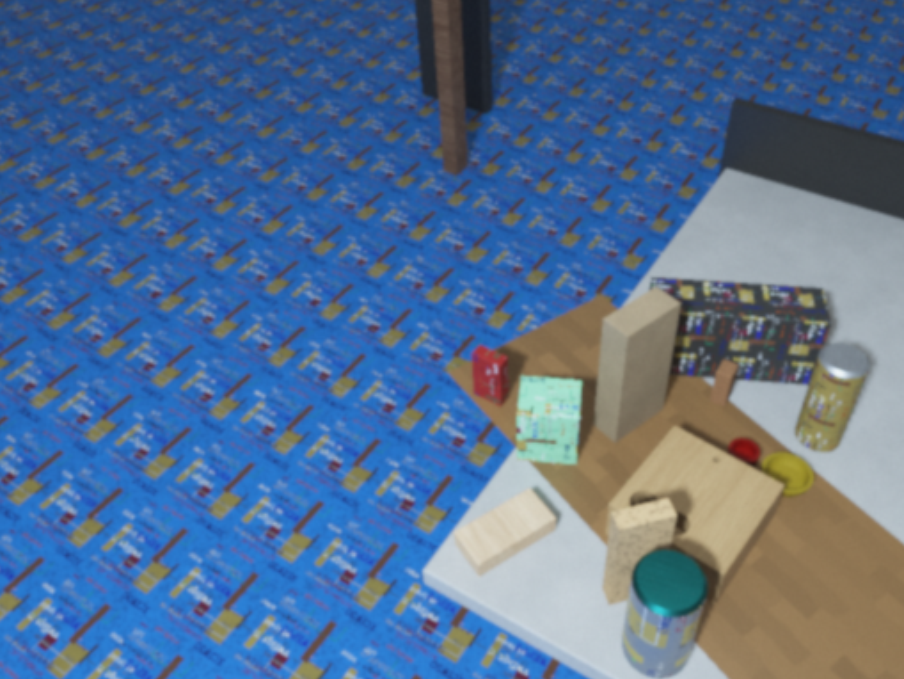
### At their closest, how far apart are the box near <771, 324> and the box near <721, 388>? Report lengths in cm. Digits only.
1.6

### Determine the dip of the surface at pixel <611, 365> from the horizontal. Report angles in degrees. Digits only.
90

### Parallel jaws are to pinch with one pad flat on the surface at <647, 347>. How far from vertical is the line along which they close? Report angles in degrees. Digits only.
90

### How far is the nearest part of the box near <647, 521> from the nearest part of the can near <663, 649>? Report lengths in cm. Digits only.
1.9

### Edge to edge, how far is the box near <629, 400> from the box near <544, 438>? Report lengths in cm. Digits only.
1.9

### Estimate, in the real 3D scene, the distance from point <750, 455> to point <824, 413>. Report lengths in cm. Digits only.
9.8

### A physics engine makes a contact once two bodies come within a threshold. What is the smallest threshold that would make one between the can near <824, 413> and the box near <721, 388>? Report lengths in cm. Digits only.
8.4

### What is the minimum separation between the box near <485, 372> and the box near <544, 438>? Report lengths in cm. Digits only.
3.5

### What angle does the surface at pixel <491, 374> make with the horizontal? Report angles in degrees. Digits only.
90

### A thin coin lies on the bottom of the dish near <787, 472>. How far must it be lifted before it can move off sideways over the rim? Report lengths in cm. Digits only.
1.2

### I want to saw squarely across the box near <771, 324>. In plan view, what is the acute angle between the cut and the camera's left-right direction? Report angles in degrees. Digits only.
78

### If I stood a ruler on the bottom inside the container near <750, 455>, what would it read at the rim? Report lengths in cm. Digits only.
1.2

